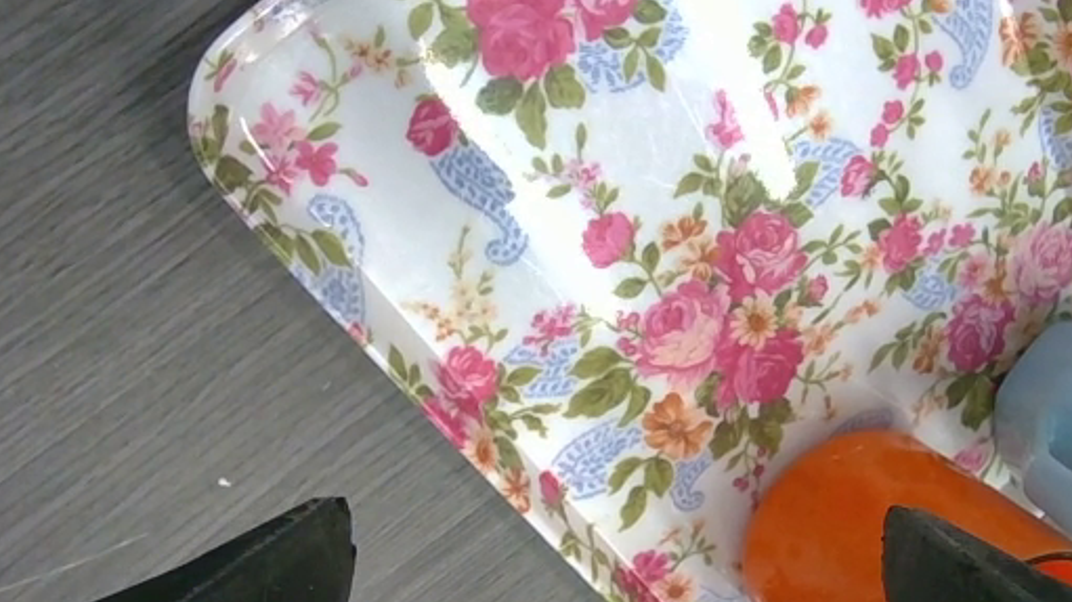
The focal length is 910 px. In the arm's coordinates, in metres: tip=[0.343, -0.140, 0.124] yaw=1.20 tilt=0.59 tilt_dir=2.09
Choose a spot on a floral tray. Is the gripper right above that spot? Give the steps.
Floral tray: pixel (663, 152)
Where the gripper would land: (463, 323)
Gap right in the picture ≈ 0.055 m
Gap up in the picture ≈ 0.041 m
Picture right, in the arm's axes = (cos(yaw), sin(yaw)) = (cos(1.20), sin(1.20)) = (0.362, 0.932)
Picture up, in the arm's axes = (-sin(yaw), cos(yaw)) = (-0.932, 0.362)
Move = gap right * picture right + gap up * picture up = 0.055 * (0.362, 0.932) + 0.041 * (-0.932, 0.362) = (-0.018, 0.066) m
New position = tip + move = (0.343, -0.140) + (-0.018, 0.066) = (0.325, -0.074) m
Distance to move = sqrt((-0.018)^2 + 0.066^2) = 0.068 m
Lined up (within 0.02 m)? 0.068 >= 0.02, so no
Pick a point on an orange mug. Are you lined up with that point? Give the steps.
Orange mug: pixel (810, 565)
Where the gripper would land: (463, 323)
Gap right in the picture ≈ 0.093 m
Gap up in the picture ≈ -0.079 m
Picture right, in the arm's axes = (cos(yaw), sin(yaw)) = (cos(1.20), sin(1.20)) = (0.362, 0.932)
Picture up, in the arm's axes = (-sin(yaw), cos(yaw)) = (-0.932, 0.362)
Move = gap right * picture right + gap up * picture up = 0.093 * (0.362, 0.932) + (-0.079) * (-0.932, 0.362) = (0.107, 0.058) m
New position = tip + move = (0.343, -0.140) + (0.107, 0.058) = (0.450, -0.082) m
Distance to move = sqrt(0.107^2 + 0.058^2) = 0.122 m
Lined up (within 0.02 m)? 0.122 >= 0.02, so no
